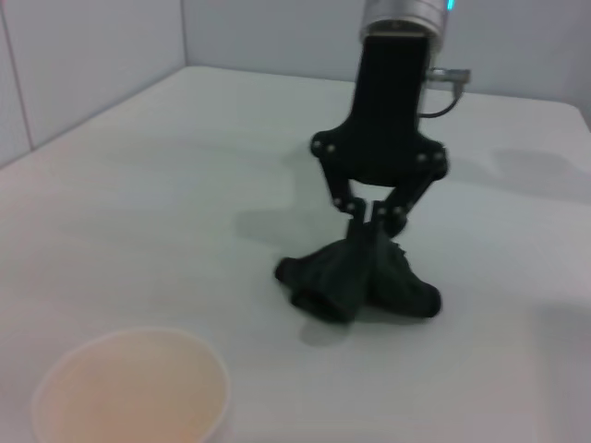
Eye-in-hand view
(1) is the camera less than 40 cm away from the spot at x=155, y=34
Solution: No.
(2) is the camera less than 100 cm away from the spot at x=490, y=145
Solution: Yes.
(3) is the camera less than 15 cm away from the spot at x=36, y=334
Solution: No.
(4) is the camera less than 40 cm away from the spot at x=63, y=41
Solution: No.
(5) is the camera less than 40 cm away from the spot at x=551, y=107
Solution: No.
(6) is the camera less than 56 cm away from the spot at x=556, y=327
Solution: Yes.
